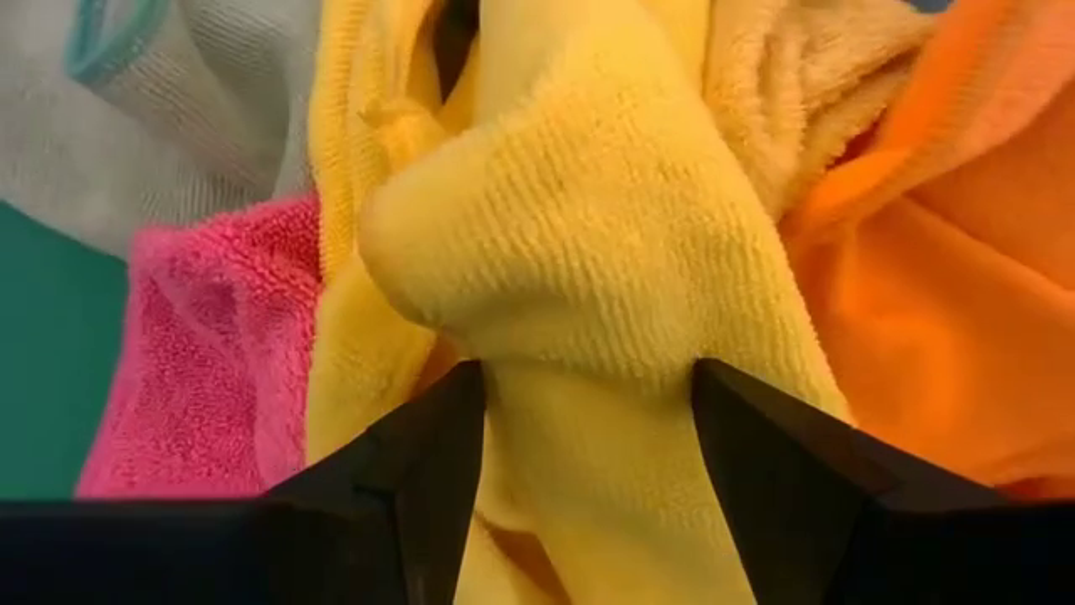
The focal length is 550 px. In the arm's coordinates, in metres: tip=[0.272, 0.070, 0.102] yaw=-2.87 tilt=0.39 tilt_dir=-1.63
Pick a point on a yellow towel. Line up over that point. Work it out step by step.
Yellow towel: pixel (587, 252)
Where the gripper would land: (585, 392)
Error right in the image ≈ -0.003 m
Error up in the image ≈ 0.026 m
Image right, in the arm's axes = (cos(yaw), sin(yaw)) = (cos(-2.87), sin(-2.87)) = (-0.963, -0.268)
Image up, in the arm's axes = (-sin(yaw), cos(yaw)) = (0.268, -0.963)
Move = error right × image right + error up × image up = -0.003 × (-0.963, -0.268) + 0.026 × (0.268, -0.963) = (0.010, -0.024) m
Goal = tip + move = (0.272, 0.070) + (0.010, -0.024) = (0.282, 0.046) m
Distance to move = √(0.010² + (-0.024)²) = 0.026 m
Lined up to begin with (within 0.02 m)? 0.026 ≥ 0.02, so no
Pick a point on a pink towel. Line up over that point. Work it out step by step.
Pink towel: pixel (212, 352)
Where the gripper would land: (585, 392)
Error right in the image ≈ -0.101 m
Error up in the image ≈ 0.003 m
Image right, in the arm's axes = (cos(yaw), sin(yaw)) = (cos(-2.87), sin(-2.87)) = (-0.963, -0.268)
Image up, in the arm's axes = (-sin(yaw), cos(yaw)) = (0.268, -0.963)
Move = error right × image right + error up × image up = -0.101 × (-0.963, -0.268) + 0.003 × (0.268, -0.963) = (0.098, 0.024) m
Goal = tip + move = (0.272, 0.070) + (0.098, 0.024) = (0.370, 0.094) m
Distance to move = √(0.098² + 0.024²) = 0.101 m
Lined up to begin with (within 0.02 m)? 0.101 ≥ 0.02, so no
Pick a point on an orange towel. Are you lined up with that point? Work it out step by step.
Orange towel: pixel (941, 268)
Where the gripper would land: (585, 392)
Error right in the image ≈ 0.117 m
Error up in the image ≈ 0.028 m
Image right, in the arm's axes = (cos(yaw), sin(yaw)) = (cos(-2.87), sin(-2.87)) = (-0.963, -0.268)
Image up, in the arm's axes = (-sin(yaw), cos(yaw)) = (0.268, -0.963)
Move = error right × image right + error up × image up = 0.117 × (-0.963, -0.268) + 0.028 × (0.268, -0.963) = (-0.105, -0.058) m
Goal = tip + move = (0.272, 0.070) + (-0.105, -0.058) = (0.167, 0.012) m
Distance to move = √((-0.105)² + (-0.058)²) = 0.120 m
Lined up (within 0.02 m)? 0.120 ≥ 0.02, so no
